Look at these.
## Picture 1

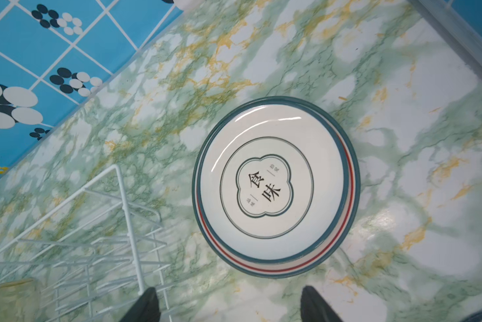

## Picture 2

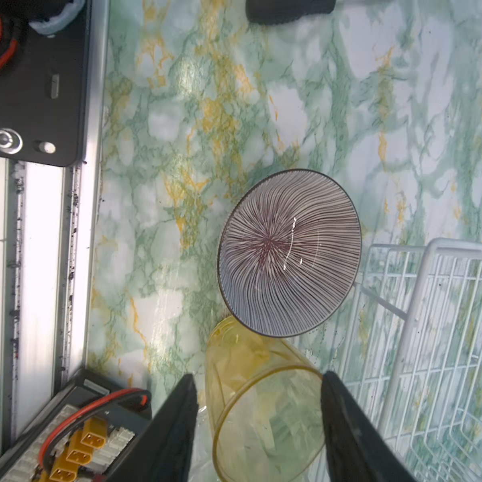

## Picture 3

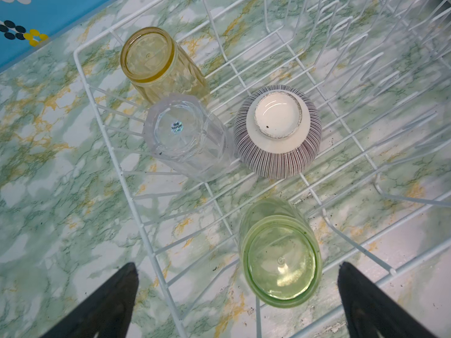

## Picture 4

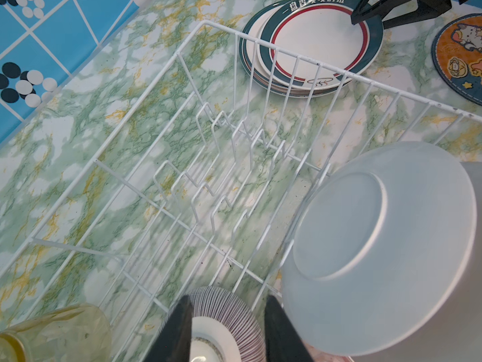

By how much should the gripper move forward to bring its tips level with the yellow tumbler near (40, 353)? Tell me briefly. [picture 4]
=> Looks like 43 millimetres.
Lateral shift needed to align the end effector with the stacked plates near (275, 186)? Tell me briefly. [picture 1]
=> Estimate: 58 millimetres to the right.
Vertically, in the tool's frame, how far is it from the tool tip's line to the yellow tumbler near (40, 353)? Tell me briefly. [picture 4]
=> That's 112 millimetres down, gripper frame.
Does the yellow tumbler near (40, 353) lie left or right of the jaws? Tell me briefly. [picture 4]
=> Left for the yellow tumbler near (40, 353).
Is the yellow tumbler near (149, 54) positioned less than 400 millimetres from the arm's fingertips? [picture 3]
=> Yes
